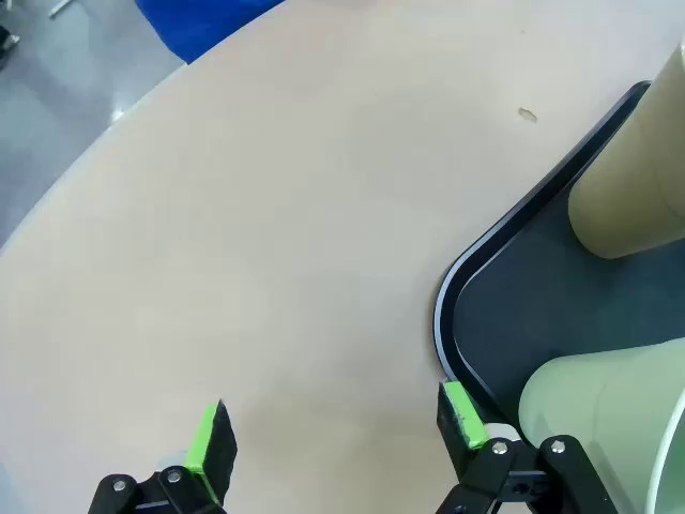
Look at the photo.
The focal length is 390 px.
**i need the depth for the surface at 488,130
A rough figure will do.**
around 25 centimeters

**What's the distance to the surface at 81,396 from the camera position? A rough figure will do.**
around 23 centimeters

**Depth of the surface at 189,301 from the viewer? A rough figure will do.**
around 24 centimeters

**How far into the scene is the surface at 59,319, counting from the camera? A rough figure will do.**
around 24 centimeters

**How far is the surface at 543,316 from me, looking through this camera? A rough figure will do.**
around 22 centimeters

